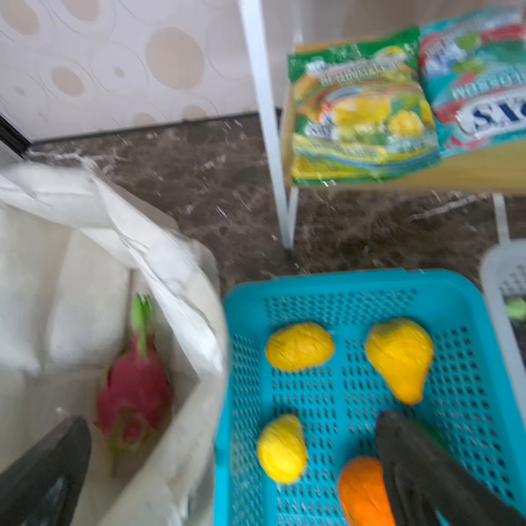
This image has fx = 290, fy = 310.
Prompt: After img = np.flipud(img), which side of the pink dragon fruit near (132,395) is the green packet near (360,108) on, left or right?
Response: right

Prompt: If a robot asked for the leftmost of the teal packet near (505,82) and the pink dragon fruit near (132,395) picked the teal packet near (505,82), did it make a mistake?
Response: yes

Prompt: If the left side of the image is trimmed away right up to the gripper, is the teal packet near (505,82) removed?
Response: no

